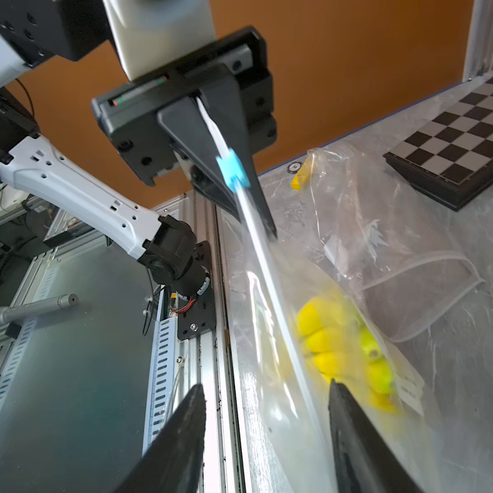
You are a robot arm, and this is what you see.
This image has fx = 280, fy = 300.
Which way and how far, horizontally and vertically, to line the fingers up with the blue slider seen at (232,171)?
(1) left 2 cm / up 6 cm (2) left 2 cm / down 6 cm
1
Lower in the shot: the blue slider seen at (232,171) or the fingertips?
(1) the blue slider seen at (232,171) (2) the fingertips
2
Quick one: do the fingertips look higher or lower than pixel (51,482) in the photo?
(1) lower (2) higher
2
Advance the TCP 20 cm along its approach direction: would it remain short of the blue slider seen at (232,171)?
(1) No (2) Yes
1
